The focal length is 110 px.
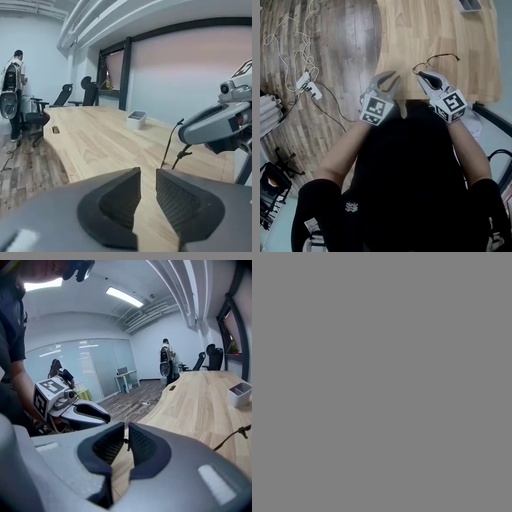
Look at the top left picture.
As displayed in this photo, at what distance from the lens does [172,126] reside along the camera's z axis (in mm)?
754

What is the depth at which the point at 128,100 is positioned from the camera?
1.753 metres

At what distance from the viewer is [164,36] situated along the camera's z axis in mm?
1064

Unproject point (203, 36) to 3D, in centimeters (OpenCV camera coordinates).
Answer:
(75.7, -91.6, 72.1)

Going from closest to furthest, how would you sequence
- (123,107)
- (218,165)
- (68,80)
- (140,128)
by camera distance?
1. (218,165)
2. (140,128)
3. (123,107)
4. (68,80)

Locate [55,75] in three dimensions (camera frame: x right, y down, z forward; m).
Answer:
(-1.999, -1.325, 2.687)

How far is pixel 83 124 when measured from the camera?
26.53 inches

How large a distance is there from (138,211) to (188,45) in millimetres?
1399

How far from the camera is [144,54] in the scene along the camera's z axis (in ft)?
4.450

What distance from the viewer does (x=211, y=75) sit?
776 millimetres

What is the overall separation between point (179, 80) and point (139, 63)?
0.719 metres

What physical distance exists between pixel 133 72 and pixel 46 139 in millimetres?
1523

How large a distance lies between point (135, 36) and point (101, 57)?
41.66 inches

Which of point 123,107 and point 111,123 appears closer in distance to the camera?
point 111,123

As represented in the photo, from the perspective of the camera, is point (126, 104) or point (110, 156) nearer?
point (110, 156)

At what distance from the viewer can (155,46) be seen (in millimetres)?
1193

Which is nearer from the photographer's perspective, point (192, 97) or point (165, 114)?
point (192, 97)

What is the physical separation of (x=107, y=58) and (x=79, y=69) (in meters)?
0.805

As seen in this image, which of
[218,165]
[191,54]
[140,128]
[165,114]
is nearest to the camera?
[218,165]

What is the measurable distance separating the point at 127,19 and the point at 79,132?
1.494 meters

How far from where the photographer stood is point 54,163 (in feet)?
4.630

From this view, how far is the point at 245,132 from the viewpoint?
0.116 meters

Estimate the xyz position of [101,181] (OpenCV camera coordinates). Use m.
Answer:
(-0.021, 0.046, 0.088)
